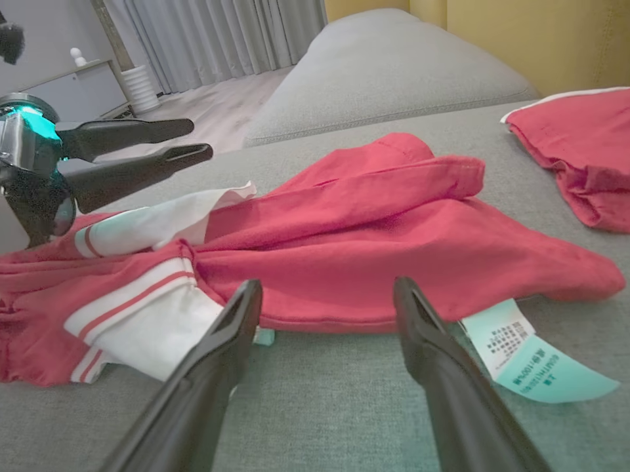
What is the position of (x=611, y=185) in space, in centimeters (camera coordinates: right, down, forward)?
(17.2, -3.0, 18.1)

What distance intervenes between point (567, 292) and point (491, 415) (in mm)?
114

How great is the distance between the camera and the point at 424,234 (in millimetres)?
161

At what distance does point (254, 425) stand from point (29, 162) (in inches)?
6.42

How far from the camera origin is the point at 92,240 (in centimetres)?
20.8

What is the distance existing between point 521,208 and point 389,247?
0.373ft

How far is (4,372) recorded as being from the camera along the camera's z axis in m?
0.18

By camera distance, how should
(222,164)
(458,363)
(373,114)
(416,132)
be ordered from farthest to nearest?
(373,114)
(222,164)
(416,132)
(458,363)

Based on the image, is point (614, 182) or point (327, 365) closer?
point (327, 365)

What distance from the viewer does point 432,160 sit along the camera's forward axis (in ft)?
0.64

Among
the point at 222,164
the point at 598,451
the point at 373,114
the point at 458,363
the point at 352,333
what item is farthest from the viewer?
the point at 373,114

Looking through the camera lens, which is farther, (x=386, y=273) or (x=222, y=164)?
(x=222, y=164)

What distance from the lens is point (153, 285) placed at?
0.16m

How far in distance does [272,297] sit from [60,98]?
107.18 inches

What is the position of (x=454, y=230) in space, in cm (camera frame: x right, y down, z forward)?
(6.6, -0.3, 15.1)

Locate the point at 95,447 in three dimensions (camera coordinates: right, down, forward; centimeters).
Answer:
(-10.8, 10.4, 15.0)

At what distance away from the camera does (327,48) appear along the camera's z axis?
110.8 cm

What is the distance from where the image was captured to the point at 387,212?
0.19m

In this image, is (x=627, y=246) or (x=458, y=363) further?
(x=627, y=246)

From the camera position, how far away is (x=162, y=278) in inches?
6.38

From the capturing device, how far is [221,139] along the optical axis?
1846mm

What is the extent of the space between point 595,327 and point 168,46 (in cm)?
423.9

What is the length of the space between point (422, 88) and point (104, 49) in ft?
11.21
